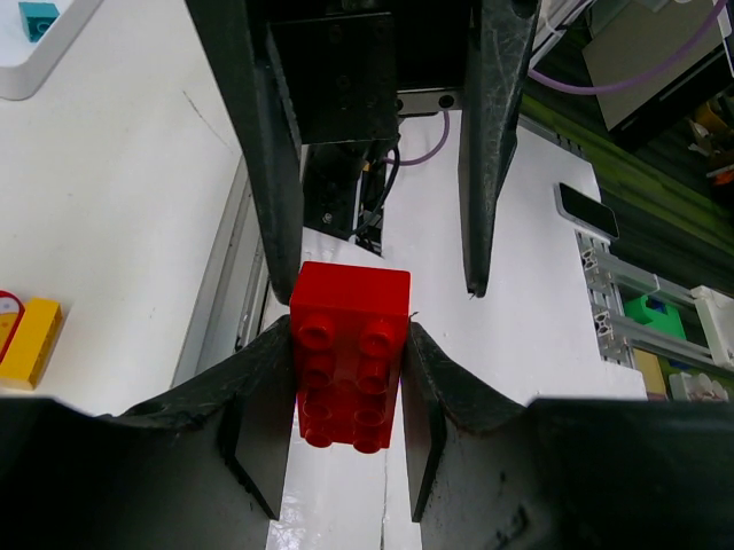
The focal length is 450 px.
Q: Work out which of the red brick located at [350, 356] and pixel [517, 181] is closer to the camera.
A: The red brick located at [350, 356].
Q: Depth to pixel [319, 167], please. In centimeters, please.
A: 54.9 cm.
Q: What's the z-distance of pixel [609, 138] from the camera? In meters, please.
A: 3.202 m.
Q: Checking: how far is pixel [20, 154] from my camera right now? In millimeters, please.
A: 415 mm.
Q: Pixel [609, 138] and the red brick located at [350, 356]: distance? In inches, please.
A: 145.6 in.
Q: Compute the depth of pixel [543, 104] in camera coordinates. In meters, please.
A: 2.931 m.
